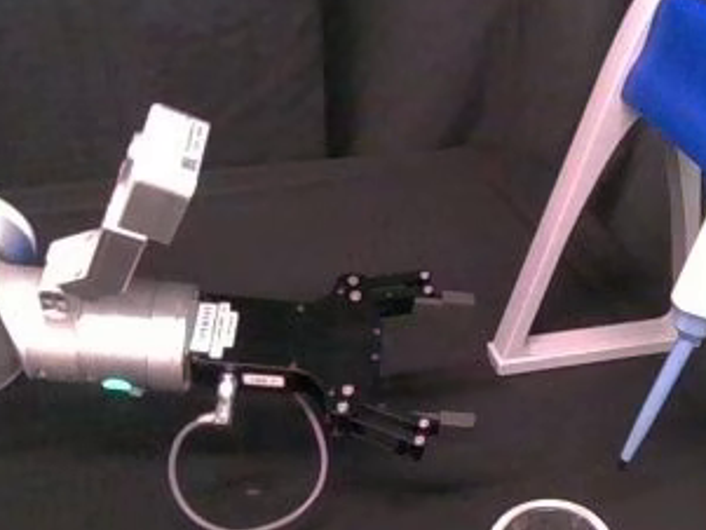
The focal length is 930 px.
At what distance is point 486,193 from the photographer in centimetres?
86.1

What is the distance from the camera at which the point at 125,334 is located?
18.48 inches

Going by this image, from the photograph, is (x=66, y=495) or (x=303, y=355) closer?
(x=303, y=355)

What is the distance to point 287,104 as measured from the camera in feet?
2.853

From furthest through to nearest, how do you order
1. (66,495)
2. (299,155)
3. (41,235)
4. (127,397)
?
(299,155), (41,235), (127,397), (66,495)

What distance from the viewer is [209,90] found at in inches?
33.53

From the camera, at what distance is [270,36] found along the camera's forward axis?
0.832 m

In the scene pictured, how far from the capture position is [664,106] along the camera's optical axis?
0.500m

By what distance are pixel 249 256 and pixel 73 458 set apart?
24.9cm

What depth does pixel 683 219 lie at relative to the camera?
0.612 meters

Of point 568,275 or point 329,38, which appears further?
point 329,38

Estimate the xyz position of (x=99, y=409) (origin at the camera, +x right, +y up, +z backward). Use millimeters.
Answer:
(-160, -93, -608)

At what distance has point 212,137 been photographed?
2.877 ft

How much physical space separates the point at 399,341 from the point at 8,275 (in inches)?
11.37

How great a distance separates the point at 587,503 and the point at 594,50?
49.9cm

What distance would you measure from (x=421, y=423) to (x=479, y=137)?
1.704ft

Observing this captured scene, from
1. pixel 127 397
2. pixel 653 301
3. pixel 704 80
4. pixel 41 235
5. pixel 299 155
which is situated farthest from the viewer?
pixel 299 155

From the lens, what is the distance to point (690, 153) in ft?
1.565

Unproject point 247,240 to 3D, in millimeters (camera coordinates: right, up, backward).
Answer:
(-86, 19, -792)

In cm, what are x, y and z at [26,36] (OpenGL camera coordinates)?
(-26.4, 18.6, -80.9)

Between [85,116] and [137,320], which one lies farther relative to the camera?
[85,116]

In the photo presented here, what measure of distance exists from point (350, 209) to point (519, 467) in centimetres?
33.7

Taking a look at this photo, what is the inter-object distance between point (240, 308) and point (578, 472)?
0.238 metres
